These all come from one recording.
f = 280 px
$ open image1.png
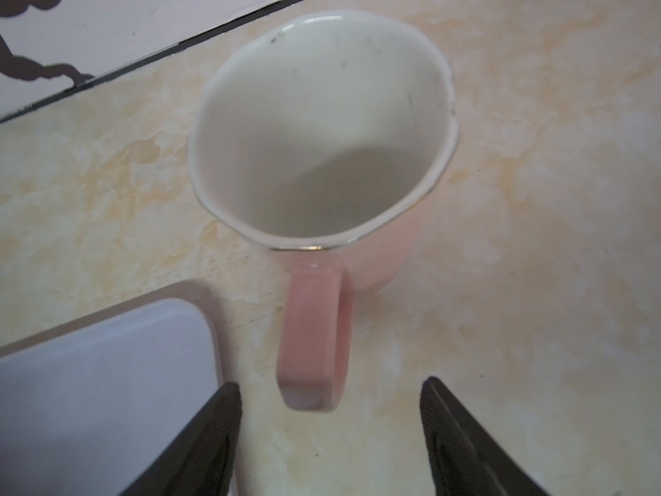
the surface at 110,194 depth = 24.0 cm
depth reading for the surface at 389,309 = 17.6 cm
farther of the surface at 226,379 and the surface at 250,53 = the surface at 226,379
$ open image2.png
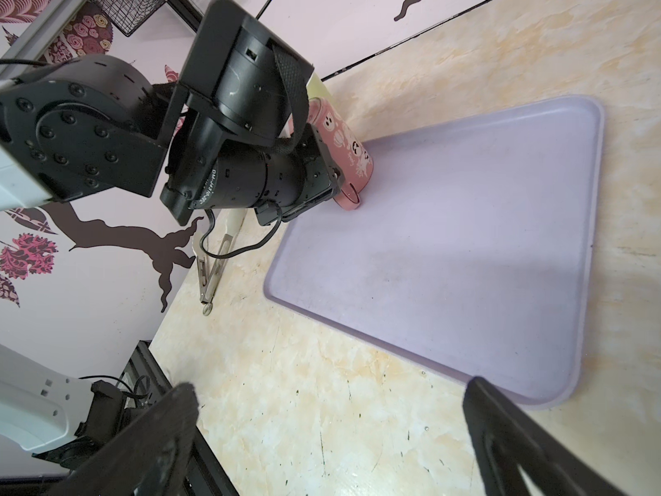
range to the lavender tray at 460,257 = 27.9 cm
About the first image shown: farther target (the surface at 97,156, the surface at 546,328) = the surface at 97,156
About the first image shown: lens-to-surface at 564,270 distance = 16.6 cm
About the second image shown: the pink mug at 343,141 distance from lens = 34.4 cm
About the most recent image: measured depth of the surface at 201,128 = 19.2 cm
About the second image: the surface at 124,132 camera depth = 16.5 cm
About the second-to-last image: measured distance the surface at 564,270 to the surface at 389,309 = 10.6 cm
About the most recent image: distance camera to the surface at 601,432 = 17.7 cm
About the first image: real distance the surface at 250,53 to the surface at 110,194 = 21.4 cm
